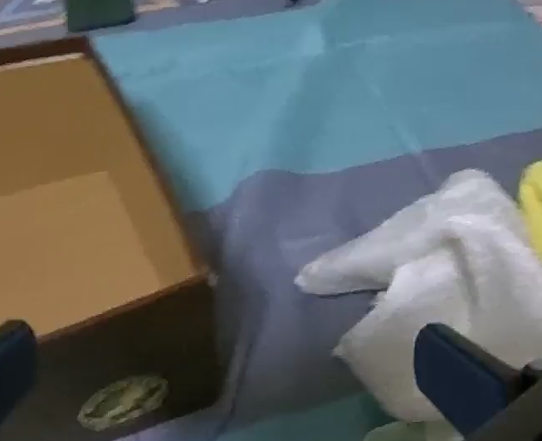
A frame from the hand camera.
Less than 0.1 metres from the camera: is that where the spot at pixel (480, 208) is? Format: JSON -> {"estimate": false}
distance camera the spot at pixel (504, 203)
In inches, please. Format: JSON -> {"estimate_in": 10.5}
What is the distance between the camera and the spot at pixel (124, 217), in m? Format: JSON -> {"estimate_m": 0.389}
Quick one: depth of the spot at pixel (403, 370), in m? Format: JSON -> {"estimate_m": 0.268}
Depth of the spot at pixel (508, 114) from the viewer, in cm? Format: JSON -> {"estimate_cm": 49.2}
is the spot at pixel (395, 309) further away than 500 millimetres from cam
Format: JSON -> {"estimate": false}
